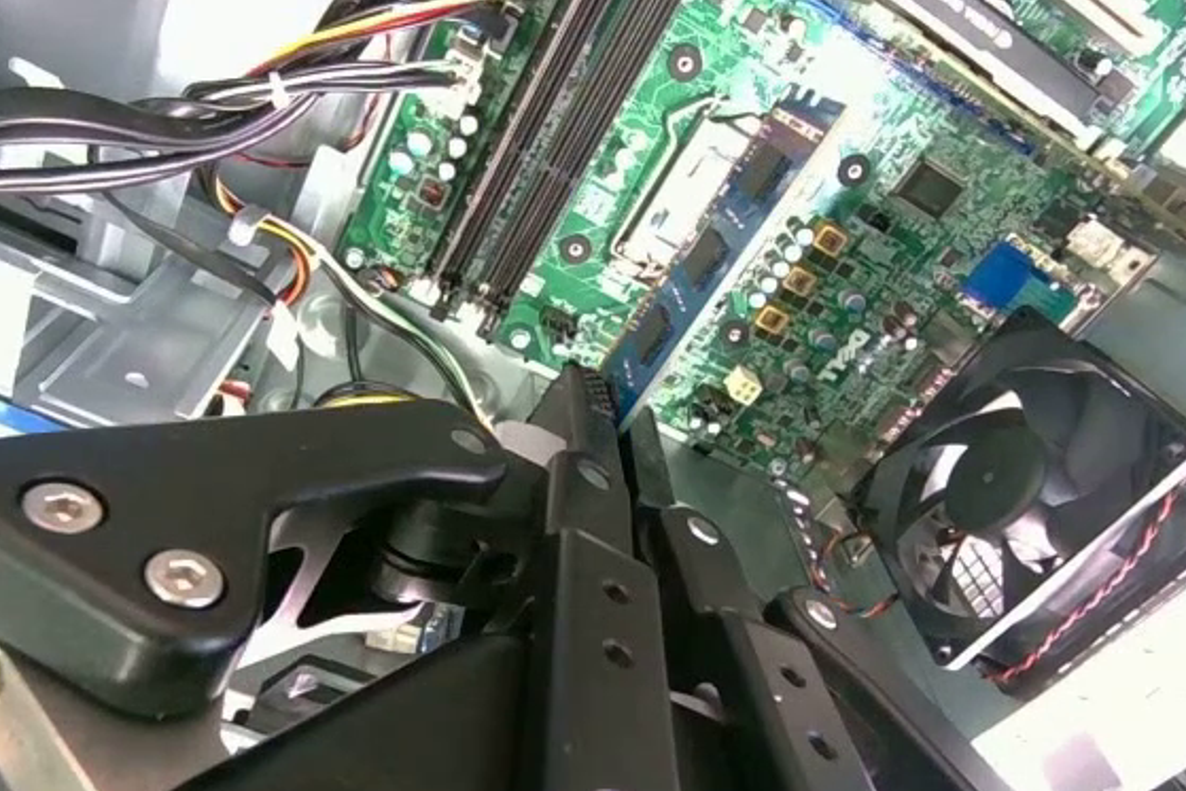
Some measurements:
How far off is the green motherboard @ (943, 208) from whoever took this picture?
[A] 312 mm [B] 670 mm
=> A
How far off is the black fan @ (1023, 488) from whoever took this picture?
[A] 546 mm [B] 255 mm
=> B
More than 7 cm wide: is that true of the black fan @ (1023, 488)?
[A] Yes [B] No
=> A
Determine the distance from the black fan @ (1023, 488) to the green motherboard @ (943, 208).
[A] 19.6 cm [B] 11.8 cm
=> B
